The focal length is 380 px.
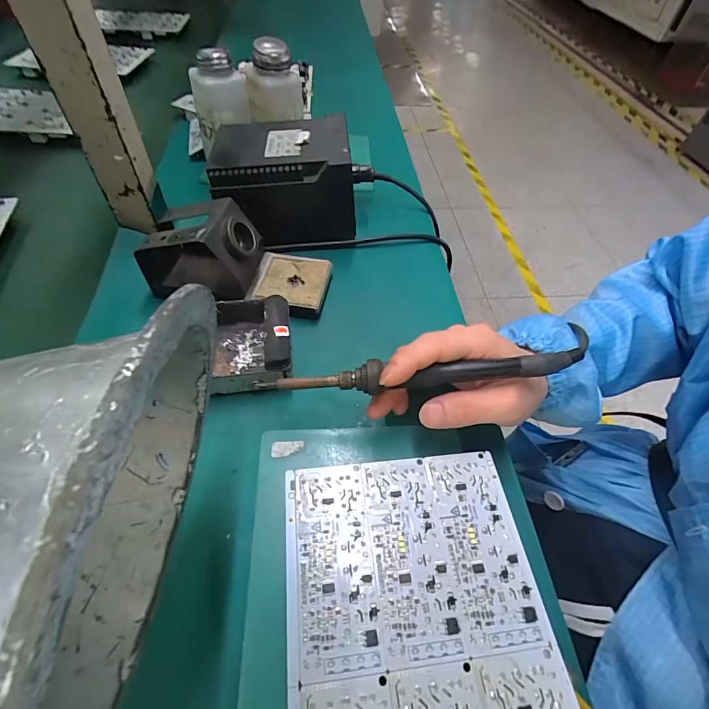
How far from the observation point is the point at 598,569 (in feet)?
1.14

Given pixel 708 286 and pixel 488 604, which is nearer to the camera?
pixel 488 604

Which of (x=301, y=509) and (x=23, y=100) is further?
(x=23, y=100)

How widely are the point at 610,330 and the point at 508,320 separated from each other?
1.14 m

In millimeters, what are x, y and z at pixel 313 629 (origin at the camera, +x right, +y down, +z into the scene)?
(-21, 140, 195)

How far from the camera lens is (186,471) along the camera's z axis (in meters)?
0.22

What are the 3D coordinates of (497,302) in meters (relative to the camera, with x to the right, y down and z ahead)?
(0.525, -0.191, 1.411)

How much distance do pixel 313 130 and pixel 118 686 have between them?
0.45m

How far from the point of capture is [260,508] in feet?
0.81

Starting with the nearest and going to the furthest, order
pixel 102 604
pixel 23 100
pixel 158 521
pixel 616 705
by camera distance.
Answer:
pixel 102 604, pixel 158 521, pixel 616 705, pixel 23 100

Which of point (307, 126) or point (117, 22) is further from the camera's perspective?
point (117, 22)

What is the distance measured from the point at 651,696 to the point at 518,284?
53.26 inches

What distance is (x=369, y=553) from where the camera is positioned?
0.22 m

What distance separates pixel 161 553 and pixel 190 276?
26.9cm

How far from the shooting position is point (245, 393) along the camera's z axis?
0.30 meters

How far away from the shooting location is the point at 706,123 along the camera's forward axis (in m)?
1.95

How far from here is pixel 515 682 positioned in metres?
0.19

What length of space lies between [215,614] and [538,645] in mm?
175

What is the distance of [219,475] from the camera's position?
0.27 metres

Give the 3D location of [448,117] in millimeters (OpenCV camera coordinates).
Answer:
(565, -1422, 2299)

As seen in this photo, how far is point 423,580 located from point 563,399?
6.45 inches

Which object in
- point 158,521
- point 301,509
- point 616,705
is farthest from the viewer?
point 616,705

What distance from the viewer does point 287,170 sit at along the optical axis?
362 mm
